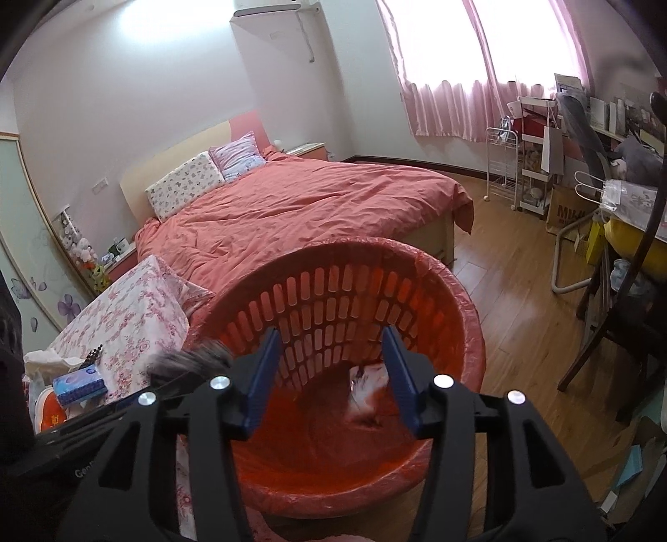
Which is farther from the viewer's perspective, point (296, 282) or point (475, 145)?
point (475, 145)

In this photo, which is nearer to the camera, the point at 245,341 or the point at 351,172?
the point at 245,341

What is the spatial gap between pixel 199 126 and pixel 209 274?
200.0 centimetres

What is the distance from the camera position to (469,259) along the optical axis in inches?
49.07

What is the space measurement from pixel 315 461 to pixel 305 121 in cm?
305.8

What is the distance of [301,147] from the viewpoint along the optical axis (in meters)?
2.518

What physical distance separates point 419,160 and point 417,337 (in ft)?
8.501

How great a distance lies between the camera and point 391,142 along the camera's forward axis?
255.9 centimetres

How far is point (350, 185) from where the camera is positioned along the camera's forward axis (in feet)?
3.770

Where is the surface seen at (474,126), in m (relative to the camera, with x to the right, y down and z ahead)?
(1.168, -1.199, 1.617)

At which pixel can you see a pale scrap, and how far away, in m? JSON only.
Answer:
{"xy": [367, 392], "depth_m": 0.374}

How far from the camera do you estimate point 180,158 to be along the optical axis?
1.888 metres

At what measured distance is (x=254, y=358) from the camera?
0.328ft

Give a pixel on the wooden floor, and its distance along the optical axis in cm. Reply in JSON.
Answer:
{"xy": [509, 292], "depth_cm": 100.7}

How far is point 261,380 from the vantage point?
9.3 cm

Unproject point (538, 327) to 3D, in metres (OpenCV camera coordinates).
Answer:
(0.888, 0.236, 0.817)

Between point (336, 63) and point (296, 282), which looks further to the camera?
point (336, 63)

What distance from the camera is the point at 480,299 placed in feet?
3.395

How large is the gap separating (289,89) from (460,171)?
6.648 feet
